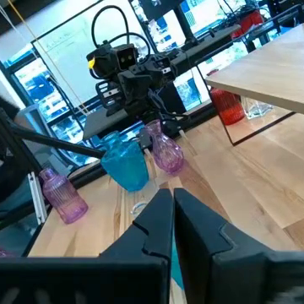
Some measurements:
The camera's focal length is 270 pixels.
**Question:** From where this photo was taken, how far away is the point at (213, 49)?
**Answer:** 110.4 centimetres

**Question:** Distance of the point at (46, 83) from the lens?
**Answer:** 331.1 centimetres

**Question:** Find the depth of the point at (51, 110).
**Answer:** 343.1 centimetres

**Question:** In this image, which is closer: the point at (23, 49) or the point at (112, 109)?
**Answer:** The point at (112, 109)

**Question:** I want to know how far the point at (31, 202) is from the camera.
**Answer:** 82.6 centimetres

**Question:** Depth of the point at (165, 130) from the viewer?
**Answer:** 78.2 centimetres

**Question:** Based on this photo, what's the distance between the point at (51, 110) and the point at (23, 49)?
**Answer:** 76.0 centimetres

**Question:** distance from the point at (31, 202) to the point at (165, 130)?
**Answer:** 46.2 centimetres

